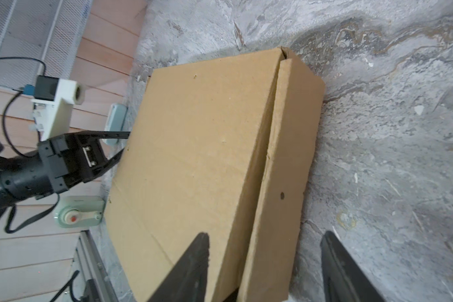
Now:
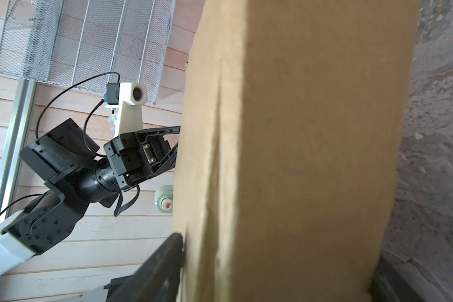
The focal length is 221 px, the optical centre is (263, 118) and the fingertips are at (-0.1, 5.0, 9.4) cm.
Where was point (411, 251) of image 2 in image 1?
[307, 215]
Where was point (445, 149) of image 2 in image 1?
[327, 146]
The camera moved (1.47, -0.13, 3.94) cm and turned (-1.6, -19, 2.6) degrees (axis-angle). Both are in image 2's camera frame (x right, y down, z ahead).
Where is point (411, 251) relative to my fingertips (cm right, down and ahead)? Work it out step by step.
Match in image 1: (307, 215)
Lens distortion: small
Without the rotation = (307, 215) rotated by (1.6, 19, -2.6) degrees = (396, 216)
Parallax in y = 216 - 251 = -35 px
Pixels from centre = 216 - 118 = 98 px
Depth = (focal length * move down - pixels from centre * move ahead) / parallax = (221 * (-0.13) - 98 * 3.94) / (-35) = (-28.73 - 386.12) / (-35) = -414.85 / (-35) = 11.9 cm
Right of the camera ≈ 8.0 cm
Down from the camera ≈ 6.8 cm
From the fingertips = (right, down, depth) - fingertips = (8.0, 6.8, 11.9) - (-0.1, 5.0, 9.4) = (8.1, 1.8, 2.5) cm
Would closing now pinch that exact spot? no
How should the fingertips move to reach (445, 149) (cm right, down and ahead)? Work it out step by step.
Match in image 1: (327, 146)
Lens distortion: small
Without the rotation = (327, 146) rotated by (1.6, 19, -2.6) degrees = (420, 139)
Parallax in x = 420 - 445 = -25 px
Pixels from centre = 420 - 263 = 157 px
Depth = (focal length * move right - pixels from centre * move ahead) / parallax = (221 * 1.47 - 157 * 3.94) / (-25) = (324.87 - 618.58) / (-25) = -293.71 / (-25) = 11.7 cm
Right of the camera = (x - centre x) * depth / focal length = (445 - 263) * 11.7 / 221 = 9.6 cm
Down from the camera = (y - centre y) * depth / focal length = (149 - 118) * 11.7 / 221 = 1.6 cm
From the fingertips = (right, down, depth) - fingertips = (9.6, 1.6, 11.7) - (-0.1, 5.0, 9.4) = (9.7, -3.4, 2.3) cm
Would closing now pinch that exact spot? no
